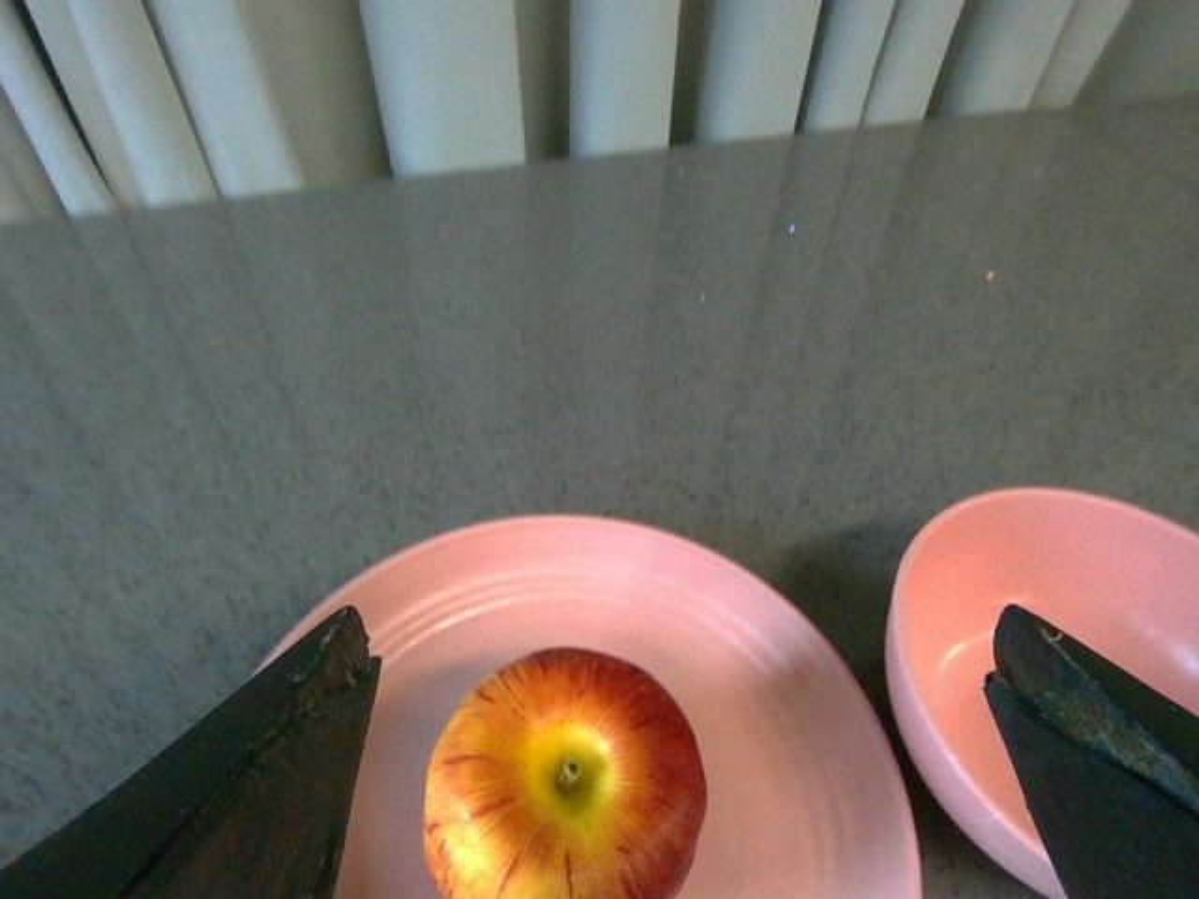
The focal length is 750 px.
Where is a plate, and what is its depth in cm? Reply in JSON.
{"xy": [810, 813], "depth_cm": 22.2}
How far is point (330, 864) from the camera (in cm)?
9.1
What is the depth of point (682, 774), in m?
0.173
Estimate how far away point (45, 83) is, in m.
0.401
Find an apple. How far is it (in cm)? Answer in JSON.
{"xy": [564, 785], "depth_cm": 17.0}
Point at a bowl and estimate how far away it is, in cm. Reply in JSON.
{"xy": [1100, 566], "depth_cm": 25.6}
